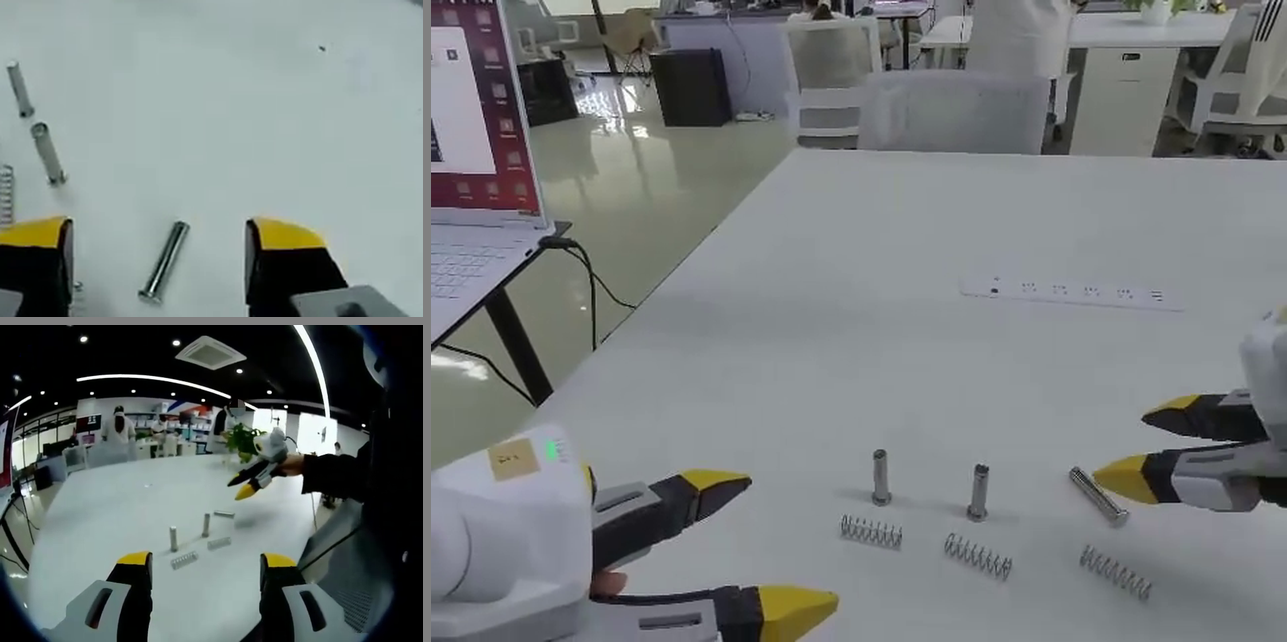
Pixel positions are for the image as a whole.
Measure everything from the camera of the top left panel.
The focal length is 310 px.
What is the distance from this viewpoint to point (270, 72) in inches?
13.88

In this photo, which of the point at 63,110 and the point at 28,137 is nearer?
the point at 28,137

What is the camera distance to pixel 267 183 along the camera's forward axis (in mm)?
254

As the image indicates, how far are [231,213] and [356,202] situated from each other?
117 millimetres

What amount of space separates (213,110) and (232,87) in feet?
0.148

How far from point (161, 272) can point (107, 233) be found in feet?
0.156

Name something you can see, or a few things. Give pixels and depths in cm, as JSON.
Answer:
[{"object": "fallen pin", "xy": [163, 263], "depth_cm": 19.4}]

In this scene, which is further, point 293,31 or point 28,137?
point 293,31

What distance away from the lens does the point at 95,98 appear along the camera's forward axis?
0.281 m

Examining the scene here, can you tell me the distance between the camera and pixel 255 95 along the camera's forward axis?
322mm

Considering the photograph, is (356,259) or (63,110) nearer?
(356,259)

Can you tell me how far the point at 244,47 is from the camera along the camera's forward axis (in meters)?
0.380

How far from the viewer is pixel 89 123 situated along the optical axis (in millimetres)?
261

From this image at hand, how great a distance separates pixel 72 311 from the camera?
164 millimetres

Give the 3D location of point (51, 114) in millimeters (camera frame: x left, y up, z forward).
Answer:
(147, 37, 258)

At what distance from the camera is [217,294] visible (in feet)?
0.629

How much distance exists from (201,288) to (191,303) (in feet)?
0.039

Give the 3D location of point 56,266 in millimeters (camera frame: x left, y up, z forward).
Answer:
(42, -34, 78)
